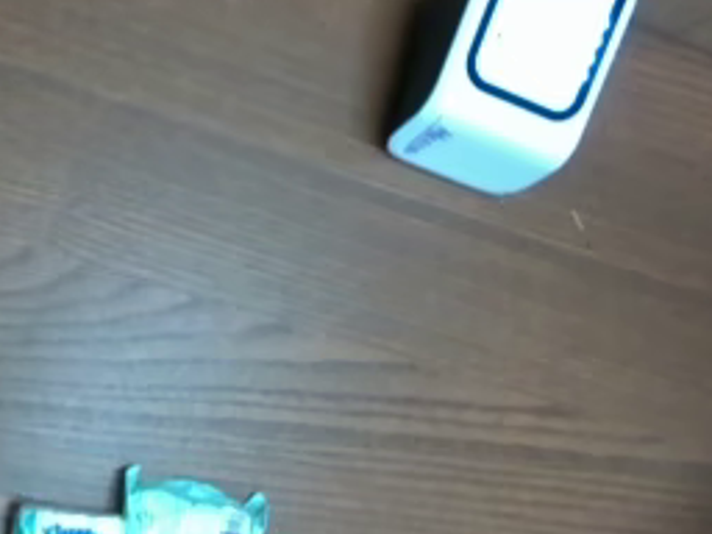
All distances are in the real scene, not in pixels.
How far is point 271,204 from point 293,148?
0.115ft

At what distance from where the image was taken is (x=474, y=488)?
532mm

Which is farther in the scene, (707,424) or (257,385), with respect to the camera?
(707,424)

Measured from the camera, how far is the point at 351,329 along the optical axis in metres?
0.512

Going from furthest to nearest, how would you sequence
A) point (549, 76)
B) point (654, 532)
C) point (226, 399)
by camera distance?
1. point (654, 532)
2. point (549, 76)
3. point (226, 399)

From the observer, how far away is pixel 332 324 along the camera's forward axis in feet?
1.661

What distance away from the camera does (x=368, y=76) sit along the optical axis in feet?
1.778

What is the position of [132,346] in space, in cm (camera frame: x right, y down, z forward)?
(-11.5, 4.0, 45.2)

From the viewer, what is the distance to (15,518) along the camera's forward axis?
0.410 m

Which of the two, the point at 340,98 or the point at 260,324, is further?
the point at 340,98

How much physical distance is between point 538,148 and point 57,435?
0.958 feet

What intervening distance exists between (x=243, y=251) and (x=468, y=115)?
13.5cm

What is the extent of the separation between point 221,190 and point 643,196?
280mm

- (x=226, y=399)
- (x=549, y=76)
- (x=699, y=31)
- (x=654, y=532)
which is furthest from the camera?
(x=699, y=31)

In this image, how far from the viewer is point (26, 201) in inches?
17.23

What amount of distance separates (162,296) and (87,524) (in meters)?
0.125

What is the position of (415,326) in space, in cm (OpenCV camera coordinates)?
(3.1, 3.4, 53.0)

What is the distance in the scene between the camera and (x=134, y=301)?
0.456 m

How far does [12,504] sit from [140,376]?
9.1 centimetres

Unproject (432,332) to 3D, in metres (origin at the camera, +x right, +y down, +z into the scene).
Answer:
(0.040, 0.038, 0.535)

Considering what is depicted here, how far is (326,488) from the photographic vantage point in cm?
49.0

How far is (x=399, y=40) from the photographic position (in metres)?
0.555

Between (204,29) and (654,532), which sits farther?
(654,532)
